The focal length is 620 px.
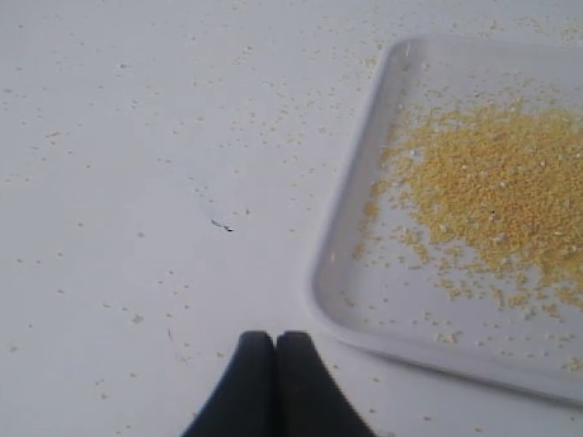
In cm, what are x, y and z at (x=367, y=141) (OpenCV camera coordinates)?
(4.5, -4.5, 36.9)

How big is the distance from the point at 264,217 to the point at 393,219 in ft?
0.22

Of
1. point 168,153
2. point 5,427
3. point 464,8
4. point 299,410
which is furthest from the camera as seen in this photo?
point 464,8

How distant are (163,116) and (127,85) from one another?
4.7 cm

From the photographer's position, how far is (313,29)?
47.3cm

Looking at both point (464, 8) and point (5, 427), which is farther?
point (464, 8)

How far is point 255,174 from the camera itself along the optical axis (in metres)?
0.35

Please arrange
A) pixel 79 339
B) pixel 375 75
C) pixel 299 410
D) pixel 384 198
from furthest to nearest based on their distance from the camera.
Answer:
pixel 375 75 → pixel 384 198 → pixel 79 339 → pixel 299 410

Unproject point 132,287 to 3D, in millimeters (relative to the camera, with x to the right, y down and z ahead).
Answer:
(-76, 33, 296)

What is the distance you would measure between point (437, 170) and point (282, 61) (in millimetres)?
153

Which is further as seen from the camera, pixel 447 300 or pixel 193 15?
pixel 193 15

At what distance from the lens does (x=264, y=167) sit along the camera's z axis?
14.10 inches

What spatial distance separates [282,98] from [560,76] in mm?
179

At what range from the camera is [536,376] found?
0.853 feet

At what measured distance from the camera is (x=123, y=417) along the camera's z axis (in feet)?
0.82

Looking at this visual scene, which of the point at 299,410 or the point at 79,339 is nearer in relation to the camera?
the point at 299,410

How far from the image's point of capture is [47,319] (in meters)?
0.28

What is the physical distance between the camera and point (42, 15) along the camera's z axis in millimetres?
499

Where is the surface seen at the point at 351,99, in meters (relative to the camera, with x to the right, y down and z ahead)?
(0.038, -0.077, 0.404)

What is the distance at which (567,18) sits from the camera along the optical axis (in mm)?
472

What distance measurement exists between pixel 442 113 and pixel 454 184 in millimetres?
66

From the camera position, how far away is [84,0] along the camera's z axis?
1.691 ft

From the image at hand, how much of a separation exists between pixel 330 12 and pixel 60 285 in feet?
1.01
